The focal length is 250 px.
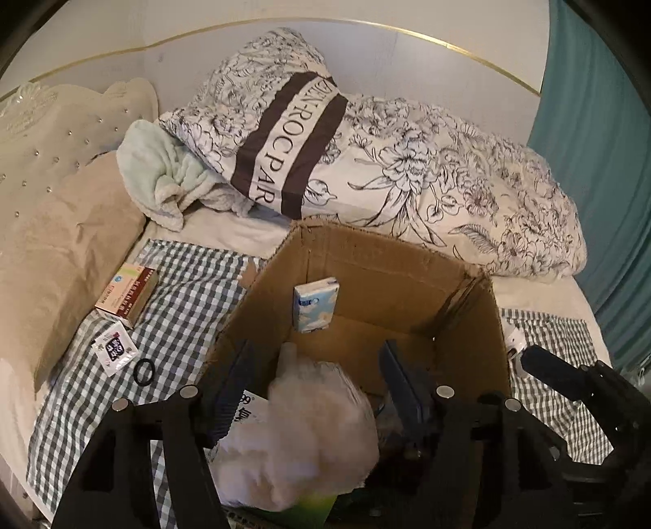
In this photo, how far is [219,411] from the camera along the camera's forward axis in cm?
7.1

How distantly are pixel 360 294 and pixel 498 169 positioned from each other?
0.601 m

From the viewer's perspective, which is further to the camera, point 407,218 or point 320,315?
point 407,218

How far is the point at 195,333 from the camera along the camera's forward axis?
0.315m

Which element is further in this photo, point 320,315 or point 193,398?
point 320,315

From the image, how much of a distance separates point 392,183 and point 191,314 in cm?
37.5

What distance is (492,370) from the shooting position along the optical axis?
17.4 cm

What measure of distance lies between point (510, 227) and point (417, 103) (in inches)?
16.36

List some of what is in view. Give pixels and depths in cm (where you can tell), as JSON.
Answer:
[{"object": "medicine box", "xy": [128, 295], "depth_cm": 30.7}, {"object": "white bag", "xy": [309, 440]}, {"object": "cardboard box", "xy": [366, 260], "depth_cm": 27.7}]

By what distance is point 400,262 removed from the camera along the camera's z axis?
266 millimetres

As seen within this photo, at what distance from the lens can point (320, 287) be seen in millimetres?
295

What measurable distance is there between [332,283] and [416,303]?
109 millimetres

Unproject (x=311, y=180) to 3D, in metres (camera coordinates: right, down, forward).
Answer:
(-0.006, -0.156, 0.377)

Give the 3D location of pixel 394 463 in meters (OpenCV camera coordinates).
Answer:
(0.078, 0.180, 0.189)

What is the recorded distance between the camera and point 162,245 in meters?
0.421

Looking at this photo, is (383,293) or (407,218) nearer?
(383,293)

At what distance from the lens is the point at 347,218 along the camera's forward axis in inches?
15.78

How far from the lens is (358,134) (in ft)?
1.226
